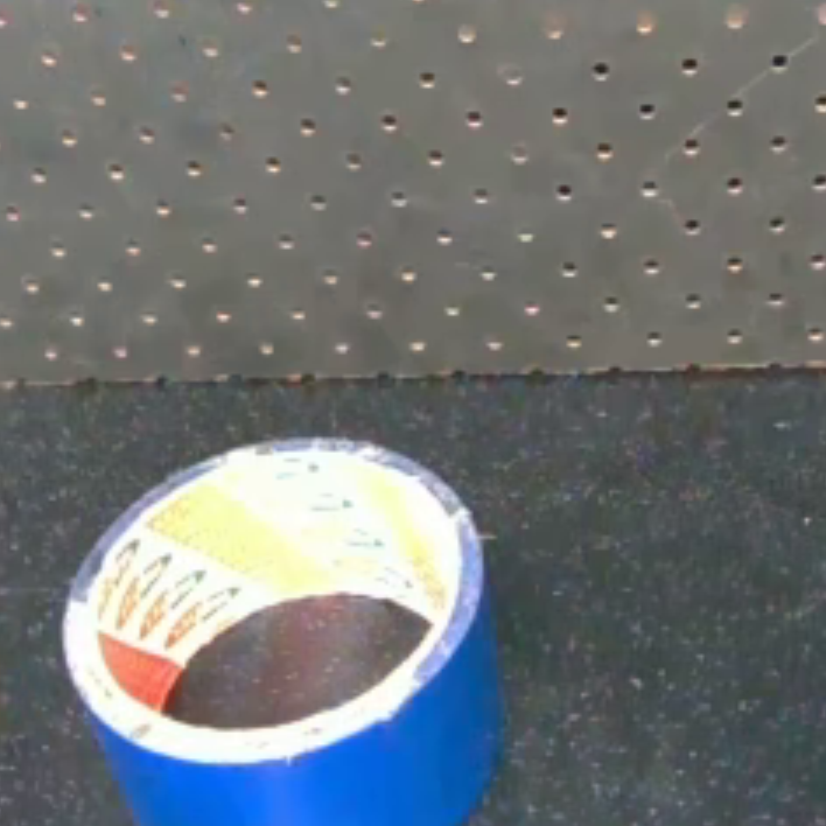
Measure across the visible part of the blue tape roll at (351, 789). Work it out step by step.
Physical span ≈ 8.7 cm
Edge pixels: (68, 652), (491, 652)
Span in the image = 491 - 68 = 423 px
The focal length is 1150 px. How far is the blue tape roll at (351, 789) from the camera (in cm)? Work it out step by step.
Distance = focal length × physical span / span in the image = 1150 × 8.7 / 423 = 23.7 cm
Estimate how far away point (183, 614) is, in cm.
27.3
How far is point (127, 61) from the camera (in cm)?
34.8
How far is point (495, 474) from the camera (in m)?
0.342
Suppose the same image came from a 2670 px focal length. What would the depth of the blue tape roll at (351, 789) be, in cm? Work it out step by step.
Distance = focal length × physical span / span in the image = 2670 × 8.7 / 423 = 54.9 cm
